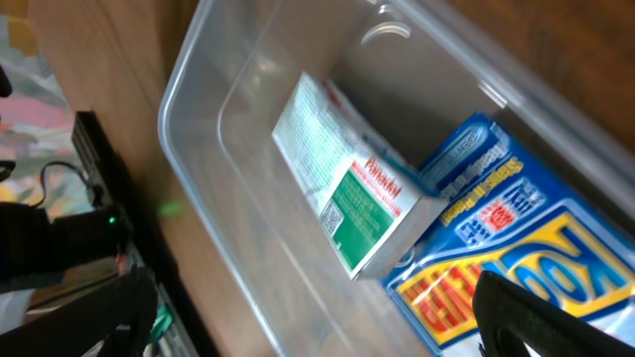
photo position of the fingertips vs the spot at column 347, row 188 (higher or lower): Lower
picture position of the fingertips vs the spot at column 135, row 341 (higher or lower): Higher
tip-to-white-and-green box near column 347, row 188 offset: Right by 15 mm, up by 4 mm, forward by 62 mm
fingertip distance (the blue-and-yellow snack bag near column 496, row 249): 87 mm
